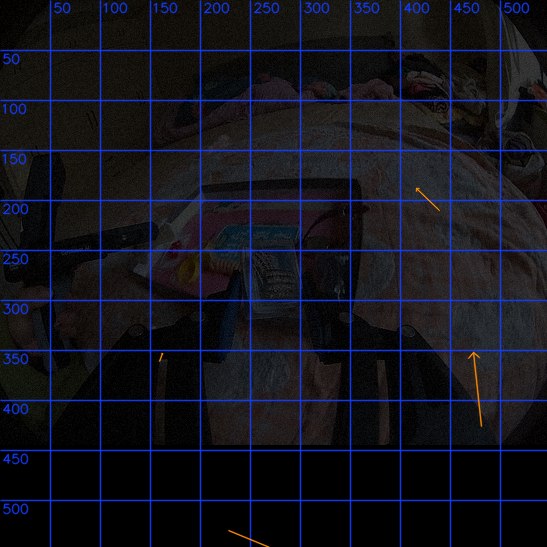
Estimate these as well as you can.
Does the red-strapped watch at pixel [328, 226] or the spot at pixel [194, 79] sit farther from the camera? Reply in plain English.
The farther one is the spot at pixel [194, 79].
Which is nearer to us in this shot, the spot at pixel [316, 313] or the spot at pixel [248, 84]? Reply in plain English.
the spot at pixel [316, 313]
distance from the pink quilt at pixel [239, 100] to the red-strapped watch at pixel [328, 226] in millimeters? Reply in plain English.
I get 1418 millimetres.
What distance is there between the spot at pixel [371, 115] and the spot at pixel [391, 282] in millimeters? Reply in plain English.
Straight line: 866 millimetres.
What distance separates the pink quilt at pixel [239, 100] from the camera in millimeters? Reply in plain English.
1323 millimetres or so.
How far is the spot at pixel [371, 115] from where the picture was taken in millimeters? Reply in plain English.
The camera is 773 millimetres from the spot at pixel [371, 115].
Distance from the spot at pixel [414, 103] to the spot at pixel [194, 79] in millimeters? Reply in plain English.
Just about 2262 millimetres.
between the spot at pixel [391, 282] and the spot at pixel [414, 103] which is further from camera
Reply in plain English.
Probably the spot at pixel [414, 103].
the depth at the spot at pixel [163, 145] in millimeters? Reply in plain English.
It's roughly 1516 millimetres from the lens.
